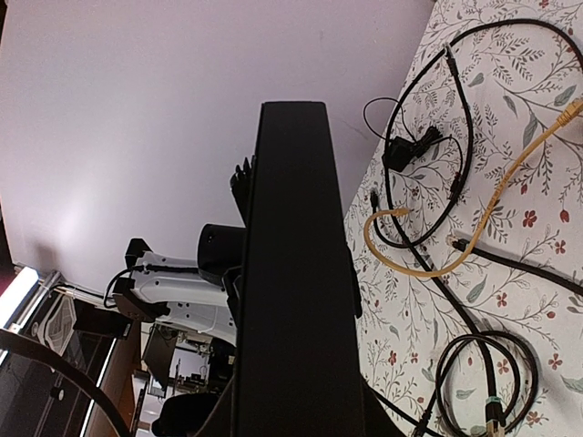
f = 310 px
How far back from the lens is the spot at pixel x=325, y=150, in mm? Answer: 100 millimetres
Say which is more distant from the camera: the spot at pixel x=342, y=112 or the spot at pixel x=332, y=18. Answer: the spot at pixel x=342, y=112
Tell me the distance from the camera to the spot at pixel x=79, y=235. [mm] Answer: 706 millimetres
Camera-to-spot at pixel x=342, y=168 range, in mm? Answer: 686 millimetres
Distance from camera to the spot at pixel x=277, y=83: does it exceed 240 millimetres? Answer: yep
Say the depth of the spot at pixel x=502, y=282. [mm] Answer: 243 millimetres
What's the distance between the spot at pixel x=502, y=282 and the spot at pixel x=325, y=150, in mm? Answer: 250 millimetres
